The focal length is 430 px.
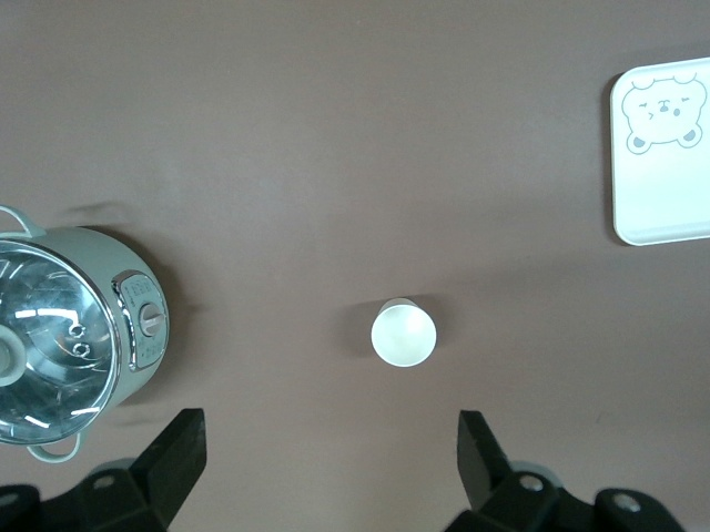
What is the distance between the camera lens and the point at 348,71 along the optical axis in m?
0.545

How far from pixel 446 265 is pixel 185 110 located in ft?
1.314

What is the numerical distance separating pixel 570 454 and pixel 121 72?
812mm

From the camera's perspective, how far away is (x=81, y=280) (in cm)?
46.2

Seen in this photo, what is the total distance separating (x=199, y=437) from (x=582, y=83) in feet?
1.949

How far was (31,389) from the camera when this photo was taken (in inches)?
20.33

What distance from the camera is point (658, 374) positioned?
0.595 m

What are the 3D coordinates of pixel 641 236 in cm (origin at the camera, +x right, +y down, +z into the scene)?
(37.3, -4.5, 56.1)

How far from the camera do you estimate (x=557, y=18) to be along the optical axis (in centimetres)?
52.6

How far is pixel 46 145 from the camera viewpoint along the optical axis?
572 mm

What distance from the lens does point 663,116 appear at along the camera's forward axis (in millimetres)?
537

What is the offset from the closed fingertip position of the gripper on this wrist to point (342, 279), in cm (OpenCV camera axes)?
(-1.2, -5.0, 42.4)

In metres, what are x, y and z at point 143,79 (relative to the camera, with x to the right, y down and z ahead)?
(-0.279, -0.249, 0.554)

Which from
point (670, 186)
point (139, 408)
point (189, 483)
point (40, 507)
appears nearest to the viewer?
point (40, 507)

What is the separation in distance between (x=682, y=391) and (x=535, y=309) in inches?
9.58

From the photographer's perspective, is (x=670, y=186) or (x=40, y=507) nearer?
(x=40, y=507)

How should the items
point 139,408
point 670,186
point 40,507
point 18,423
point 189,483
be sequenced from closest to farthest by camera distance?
point 40,507 → point 189,483 → point 18,423 → point 670,186 → point 139,408

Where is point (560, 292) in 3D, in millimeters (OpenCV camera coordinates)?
(275, 29, 581)

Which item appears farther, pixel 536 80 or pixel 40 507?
pixel 536 80

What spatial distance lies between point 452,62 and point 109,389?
56.7 cm

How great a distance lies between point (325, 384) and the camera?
2.013 ft

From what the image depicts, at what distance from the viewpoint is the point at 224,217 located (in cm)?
58.0

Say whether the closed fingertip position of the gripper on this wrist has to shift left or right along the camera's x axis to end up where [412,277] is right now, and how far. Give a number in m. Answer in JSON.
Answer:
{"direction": "right", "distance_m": 0.083}

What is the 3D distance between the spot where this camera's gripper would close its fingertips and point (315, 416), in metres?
0.485

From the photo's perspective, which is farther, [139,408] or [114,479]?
[139,408]

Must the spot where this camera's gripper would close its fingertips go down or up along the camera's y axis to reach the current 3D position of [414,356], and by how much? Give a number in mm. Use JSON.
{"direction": "down", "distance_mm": 41}

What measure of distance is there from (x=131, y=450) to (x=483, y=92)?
0.712 metres
